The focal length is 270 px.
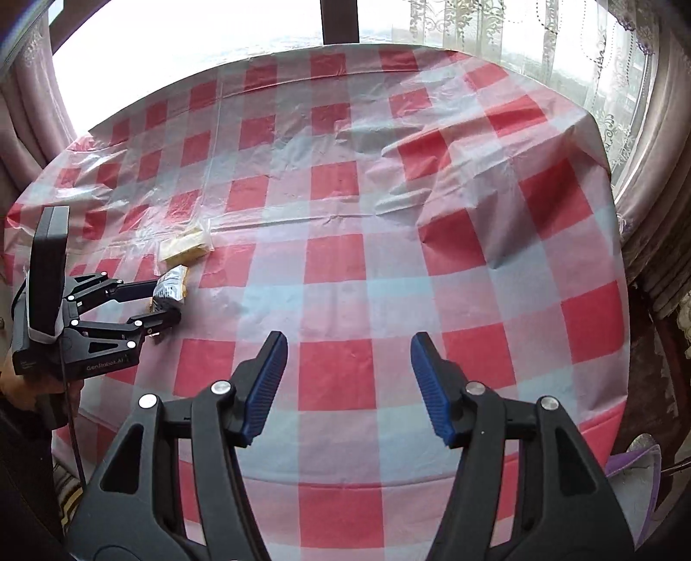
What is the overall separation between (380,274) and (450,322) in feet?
0.243

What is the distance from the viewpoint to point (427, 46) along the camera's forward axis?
0.316 meters

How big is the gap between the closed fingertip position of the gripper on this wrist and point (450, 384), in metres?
0.060

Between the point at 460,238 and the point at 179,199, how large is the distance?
0.371m

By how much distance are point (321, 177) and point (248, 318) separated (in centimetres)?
18.6

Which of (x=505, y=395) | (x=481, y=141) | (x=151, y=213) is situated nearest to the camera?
(x=505, y=395)

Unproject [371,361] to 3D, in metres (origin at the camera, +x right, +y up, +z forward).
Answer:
(0.016, -0.069, 0.188)

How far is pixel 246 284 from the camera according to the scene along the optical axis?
237mm

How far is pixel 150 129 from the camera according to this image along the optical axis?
346mm

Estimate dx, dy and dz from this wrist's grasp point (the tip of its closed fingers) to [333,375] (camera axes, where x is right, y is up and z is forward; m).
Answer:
(-0.013, -0.042, 0.055)

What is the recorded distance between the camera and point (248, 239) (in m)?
0.271

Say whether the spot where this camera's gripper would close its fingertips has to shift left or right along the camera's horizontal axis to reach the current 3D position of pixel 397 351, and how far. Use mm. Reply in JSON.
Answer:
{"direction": "right", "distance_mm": 34}

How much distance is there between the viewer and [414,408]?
0.165 m

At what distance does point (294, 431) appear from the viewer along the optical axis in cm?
15.8

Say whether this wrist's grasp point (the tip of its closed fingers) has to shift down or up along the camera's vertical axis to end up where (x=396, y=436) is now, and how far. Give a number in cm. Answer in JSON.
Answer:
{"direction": "down", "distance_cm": 7.8}

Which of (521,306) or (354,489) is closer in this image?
(354,489)

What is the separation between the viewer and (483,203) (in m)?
0.210

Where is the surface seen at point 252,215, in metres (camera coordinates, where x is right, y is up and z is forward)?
(-0.113, 0.062, 0.292)

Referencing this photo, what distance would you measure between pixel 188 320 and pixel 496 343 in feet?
0.891

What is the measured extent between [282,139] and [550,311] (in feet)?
1.230

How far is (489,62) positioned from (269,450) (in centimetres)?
48.5

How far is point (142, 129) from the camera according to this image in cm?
34.6

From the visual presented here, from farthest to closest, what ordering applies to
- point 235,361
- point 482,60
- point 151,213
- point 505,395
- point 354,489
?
point 151,213, point 482,60, point 235,361, point 505,395, point 354,489

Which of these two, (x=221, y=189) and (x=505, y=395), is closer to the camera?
(x=505, y=395)

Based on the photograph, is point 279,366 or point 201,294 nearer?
point 279,366

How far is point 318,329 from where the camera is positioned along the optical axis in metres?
0.206

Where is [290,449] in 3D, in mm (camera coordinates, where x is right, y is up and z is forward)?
(-41, -125, 150)
